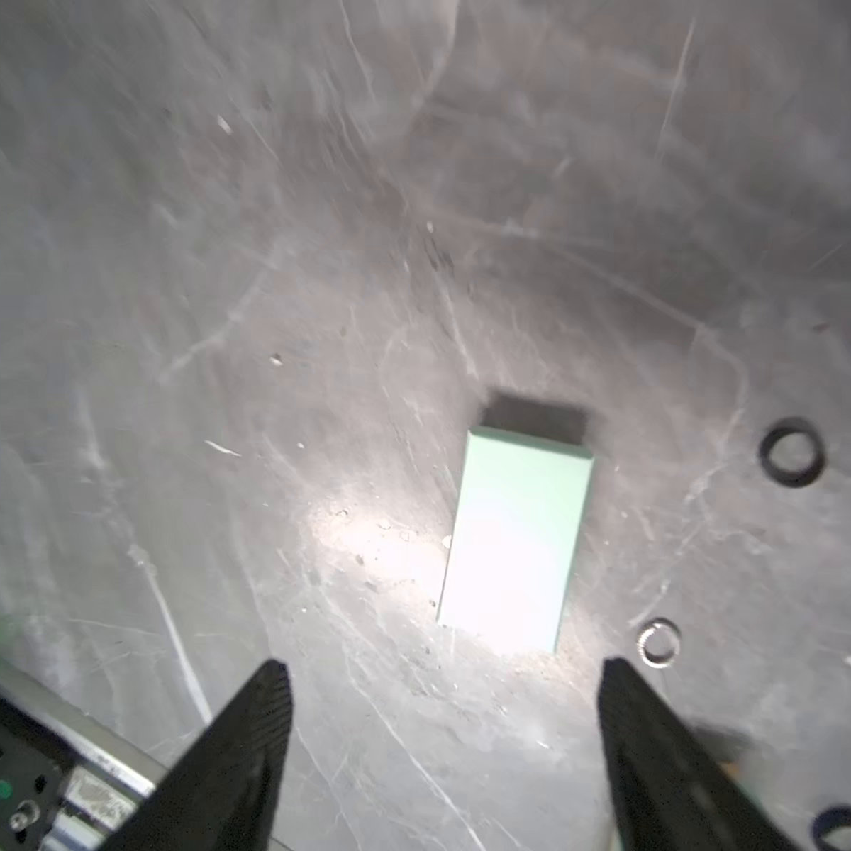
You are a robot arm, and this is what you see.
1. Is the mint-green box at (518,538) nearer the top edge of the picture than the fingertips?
Yes.
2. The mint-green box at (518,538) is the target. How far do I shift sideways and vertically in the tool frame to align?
Shift 35mm right and 40mm down.
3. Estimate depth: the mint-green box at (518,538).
Around 195mm.
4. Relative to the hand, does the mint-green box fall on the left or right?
Right, that's it.
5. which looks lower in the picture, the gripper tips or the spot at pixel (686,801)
In the picture, the spot at pixel (686,801) appears lower than the gripper tips.
